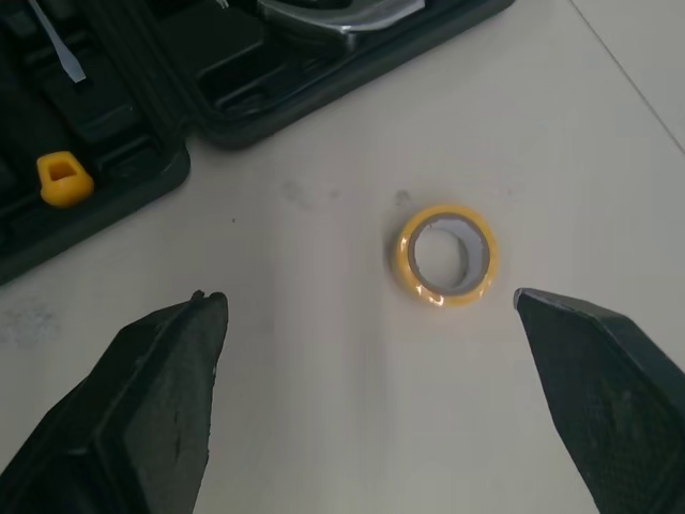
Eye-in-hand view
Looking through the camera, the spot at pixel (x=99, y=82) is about 17.9 cm away.
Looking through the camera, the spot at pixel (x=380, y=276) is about 19.4 cm away.
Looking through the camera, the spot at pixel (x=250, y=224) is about 19.2 cm away.
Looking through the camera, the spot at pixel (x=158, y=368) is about 6.3 cm away.
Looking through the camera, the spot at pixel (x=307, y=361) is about 18.4 cm away.
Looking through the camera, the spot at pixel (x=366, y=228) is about 19.7 cm away.
